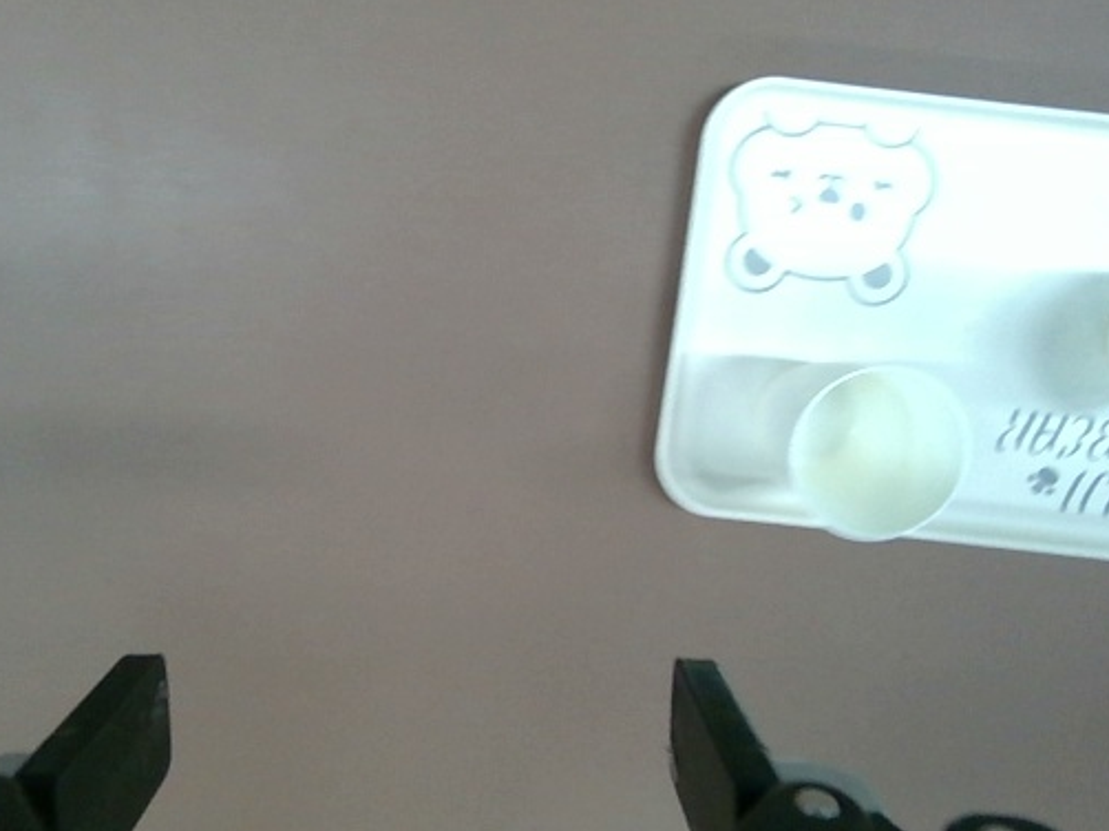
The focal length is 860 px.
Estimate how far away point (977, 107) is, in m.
0.411
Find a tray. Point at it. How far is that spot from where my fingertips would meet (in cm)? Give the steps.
Where the fingertips would meet: at (419, 704), depth ≈ 16.4 cm
Tray: at (979, 250), depth ≈ 43.2 cm
Ahead = object depth − fingertip depth = 43.2 − 16.4 = 26.8 cm
Right of the fingertips ≈ 26.8 cm
Down from the fingertips ≈ -12.8 cm
Total distance = √(ahead² + right² + down²) = √(26.8² + 26.8² + (-12.8)²) = 40.0 cm
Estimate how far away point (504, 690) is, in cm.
47.8
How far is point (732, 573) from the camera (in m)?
0.464
